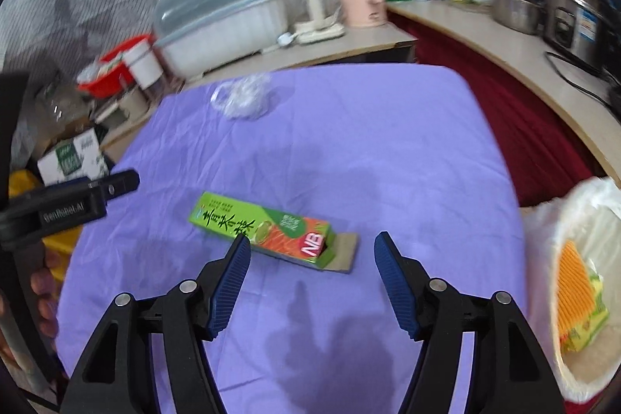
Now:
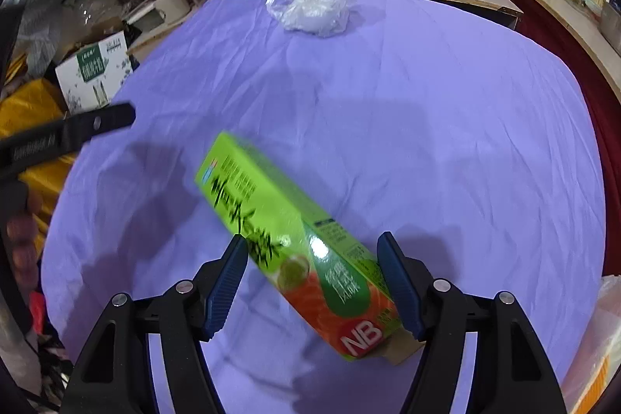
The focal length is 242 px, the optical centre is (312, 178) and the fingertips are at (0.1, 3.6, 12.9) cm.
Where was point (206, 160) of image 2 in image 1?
[195, 209]
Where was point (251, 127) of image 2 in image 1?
[218, 188]
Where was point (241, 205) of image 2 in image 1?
[225, 216]
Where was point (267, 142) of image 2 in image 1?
[230, 194]
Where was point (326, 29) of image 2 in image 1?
[255, 113]
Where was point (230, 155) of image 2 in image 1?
[213, 199]
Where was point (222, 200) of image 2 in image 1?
[212, 220]
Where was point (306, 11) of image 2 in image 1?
[239, 103]
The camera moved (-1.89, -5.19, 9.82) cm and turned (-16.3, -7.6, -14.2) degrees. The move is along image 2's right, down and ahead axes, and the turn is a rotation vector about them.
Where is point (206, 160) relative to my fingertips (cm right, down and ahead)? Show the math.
In image 1: (195, 209)
Lens distortion: small
Corrected for the turn = (195, 209) rotated by (16.3, 7.6, 14.2) degrees = (235, 115)
Shift in y = 115 - 160 = -45 px
Pixels from centre = 115 - 178 = -63 px
Depth = (focal length × move down - pixels from centre × move ahead) / shift = (242 × (-5.19) - (-63) × 9.82) / (-45) = (-1255.98 - (-618.66)) / (-45) = -637.32 / (-45) = 14.2 cm
Right of the camera ≈ -6.7 cm
Down from the camera ≈ -1.1 cm
From the fingertips = (right, down, depth) - fingertips = (-6.7, -1.1, 14.2) - (0.1, 3.6, 12.9) = (-6.8, -4.7, 1.3) cm
Between the fingers? no
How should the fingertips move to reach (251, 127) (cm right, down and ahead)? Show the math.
In image 1: (218, 188)
Lens distortion: small
Corrected for the turn = (218, 188) rotated by (16.3, 7.6, 14.2) degrees = (259, 100)
Shift in y = 100 - 127 = -27 px
Pixels from centre = 100 - 178 = -78 px
Depth = (focal length × move down - pixels from centre × move ahead) / shift = (242 × (-5.19) - (-78) × 9.82) / (-27) = (-1255.98 - (-765.96)) / (-27) = -490.02 / (-27) = 18.1 cm
Right of the camera ≈ -4.7 cm
Down from the camera ≈ -4.0 cm
From the fingertips = (right, down, depth) - fingertips = (-4.7, -4.0, 18.1) - (0.1, 3.6, 12.9) = (-4.8, -7.6, 5.2) cm
Between the fingers? no
